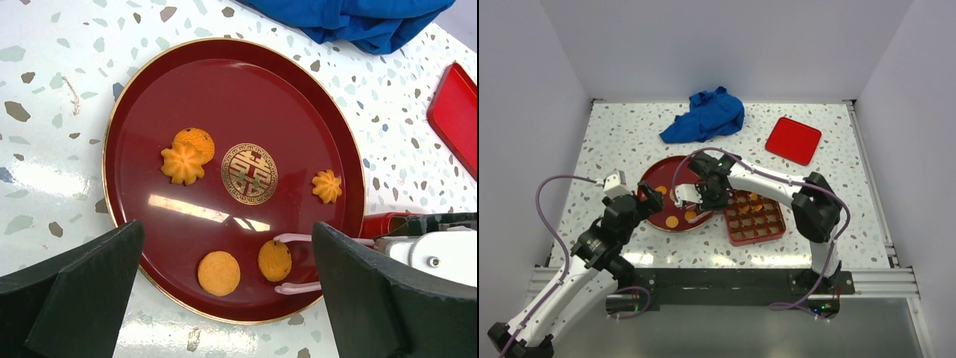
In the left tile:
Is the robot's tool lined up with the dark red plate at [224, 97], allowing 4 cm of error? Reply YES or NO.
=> NO
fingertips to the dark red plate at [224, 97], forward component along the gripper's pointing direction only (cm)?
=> 21.1 cm
